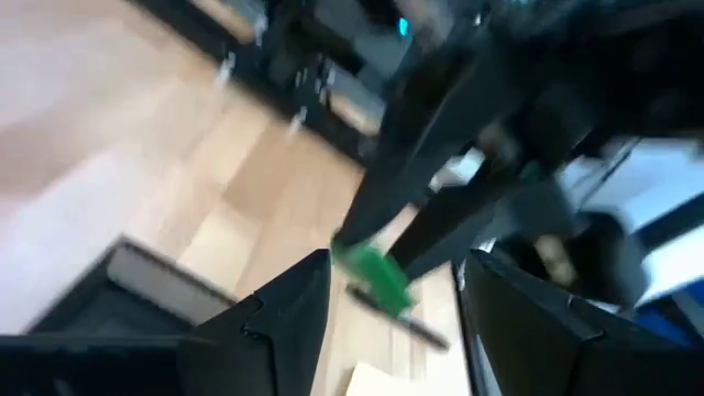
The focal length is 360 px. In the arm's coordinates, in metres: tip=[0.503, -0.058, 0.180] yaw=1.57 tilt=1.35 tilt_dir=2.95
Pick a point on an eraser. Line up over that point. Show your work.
Eraser: pixel (374, 274)
Where the gripper would land: below the picture
Offset right in the picture ≈ 0.006 m
Offset up in the picture ≈ 0.008 m
Picture right, in the arm's axes = (cos(yaw), sin(yaw)) = (cos(1.57), sin(1.57)) = (0.001, 1.000)
Picture up, in the arm's axes = (-sin(yaw), cos(yaw)) = (-1.000, 0.001)
Move = offset right × picture right + offset up × picture up = 0.006 × (0.001, 1.000) + 0.008 × (-1.000, 0.001) = (-0.008, 0.006) m
Goal = tip + move = (0.503, -0.058) + (-0.008, 0.006) = (0.495, -0.052) m
Length of the move = √((-0.008)² + 0.006²) = 0.010 m
Lined up already (within 0.02 m)? 0.010 < 0.02, so yes
